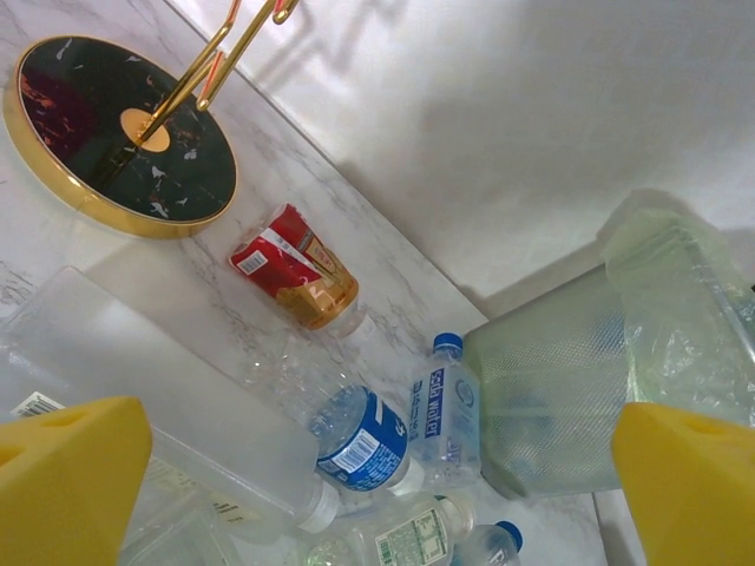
Q1. Whether the red-labelled bottle at (288, 267) is to the gripper's right. Yes or no?
A1. no

Q2. In the wrist camera, up or down from the end effector centerline, how far is the blue-labelled bottle at (365, 440)? Tell me briefly.
A2. Go 17.1 cm down.

Q3. Is the bin at (555, 401) within a radius of 53 cm around the gripper fingertips? Yes or no?
A3. yes

Q4. Is the blue-labelled bottle at (365, 440) positioned to the left or right of the gripper in this frame? Tell me briefly.
A4. Looks like left.

